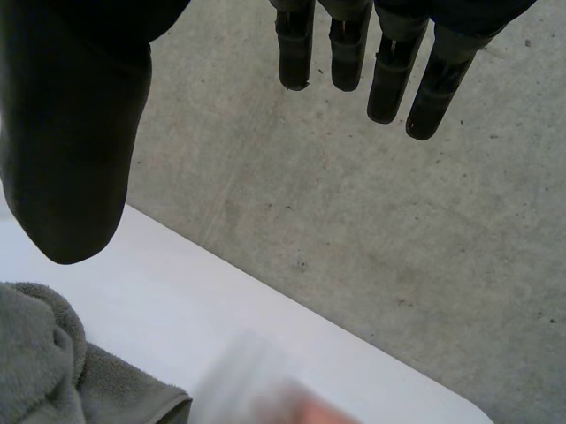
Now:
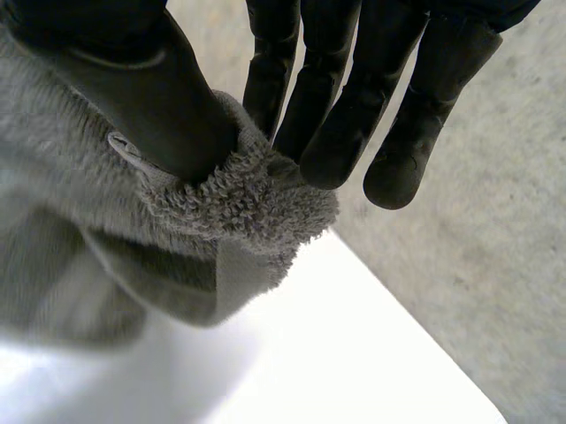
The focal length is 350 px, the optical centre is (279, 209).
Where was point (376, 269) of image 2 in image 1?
[330, 315]
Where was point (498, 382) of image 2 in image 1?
[464, 378]
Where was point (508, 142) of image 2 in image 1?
[397, 175]
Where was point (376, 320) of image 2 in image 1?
[345, 367]
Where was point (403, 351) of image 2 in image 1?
[377, 386]
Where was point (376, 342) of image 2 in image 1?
[351, 389]
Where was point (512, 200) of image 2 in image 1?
[418, 221]
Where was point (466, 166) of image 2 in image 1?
[373, 203]
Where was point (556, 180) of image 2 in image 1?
[444, 196]
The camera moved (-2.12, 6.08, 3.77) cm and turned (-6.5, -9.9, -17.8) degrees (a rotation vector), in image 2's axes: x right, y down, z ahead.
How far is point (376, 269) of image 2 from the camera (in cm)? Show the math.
Same point in image 1: (330, 315)
Lens distortion: small
Corrected for the turn = (330, 315) rotated by (6.5, 9.9, 17.8) degrees = (361, 296)
Parallax in y = 296 - 269 = 27 px
Pixels from centre = 296 - 209 = 87 px
Depth = (focal length * move down - pixels from centre * move ahead) / parallax = (350 * 6.08 - 87 * 3.77) / 27 = (2128 - 327.99) / 27 = 1800.01 / 27 = 66.7 cm
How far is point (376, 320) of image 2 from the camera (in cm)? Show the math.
Same point in image 1: (345, 367)
Lens distortion: small
Corrected for the turn = (345, 367) rotated by (6.5, 9.9, 17.8) degrees = (359, 348)
Parallax in y = 348 - 320 = 28 px
Pixels from centre = 348 - 209 = 139 px
Depth = (focal length * move down - pixels from centre * move ahead) / parallax = (350 * 6.08 - 139 * 3.77) / 28 = (2128 - 524.03) / 28 = 1603.97 / 28 = 57.3 cm
